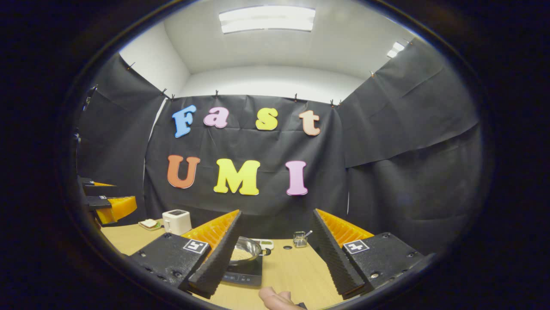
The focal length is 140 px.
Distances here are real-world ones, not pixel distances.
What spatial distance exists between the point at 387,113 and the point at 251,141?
1.12 meters

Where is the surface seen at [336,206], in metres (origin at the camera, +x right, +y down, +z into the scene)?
(0.490, 0.446, 0.979)

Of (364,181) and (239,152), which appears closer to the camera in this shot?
(364,181)

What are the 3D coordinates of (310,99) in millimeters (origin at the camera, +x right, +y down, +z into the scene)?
(394, -746, 1403)

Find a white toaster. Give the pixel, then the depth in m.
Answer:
[176, 221], 0.599 m

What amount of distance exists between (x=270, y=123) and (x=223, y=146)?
0.49 metres

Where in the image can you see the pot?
(247, 247)

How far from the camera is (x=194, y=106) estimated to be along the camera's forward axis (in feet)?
3.81

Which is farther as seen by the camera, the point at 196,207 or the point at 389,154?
the point at 196,207

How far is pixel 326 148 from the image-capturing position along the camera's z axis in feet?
3.81

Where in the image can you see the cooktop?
(241, 274)

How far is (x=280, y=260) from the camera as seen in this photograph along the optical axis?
0.51 meters

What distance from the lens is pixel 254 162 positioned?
1.13m

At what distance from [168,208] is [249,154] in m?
0.92

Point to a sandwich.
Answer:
(149,224)

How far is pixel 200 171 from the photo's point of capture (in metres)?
1.04

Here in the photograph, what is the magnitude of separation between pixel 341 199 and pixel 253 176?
755mm

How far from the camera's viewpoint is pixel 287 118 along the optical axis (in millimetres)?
1294

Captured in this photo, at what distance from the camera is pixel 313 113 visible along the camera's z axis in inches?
51.41

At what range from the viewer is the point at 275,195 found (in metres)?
1.04

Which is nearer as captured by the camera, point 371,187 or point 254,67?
point 371,187
